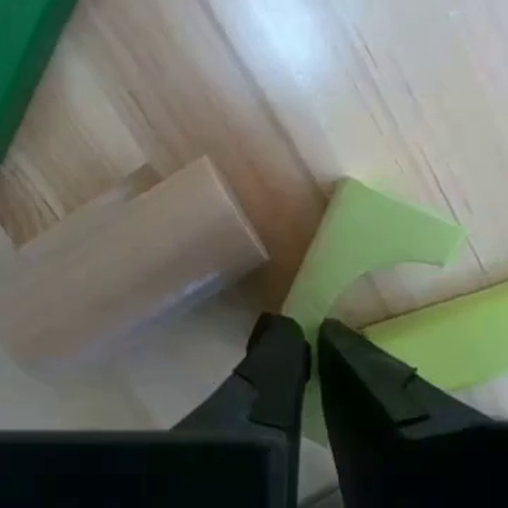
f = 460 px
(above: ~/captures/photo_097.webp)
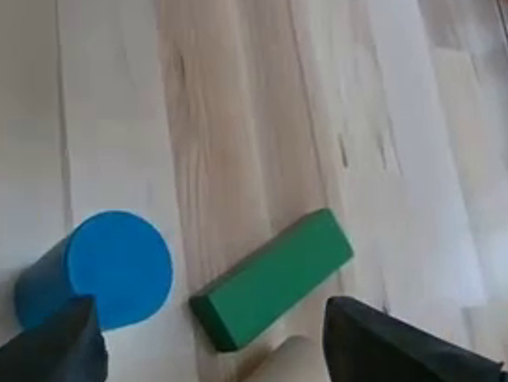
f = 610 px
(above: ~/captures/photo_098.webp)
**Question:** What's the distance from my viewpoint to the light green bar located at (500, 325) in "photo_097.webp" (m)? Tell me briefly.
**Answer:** The light green bar located at (500, 325) in "photo_097.webp" sits 0.121 m from the camera.

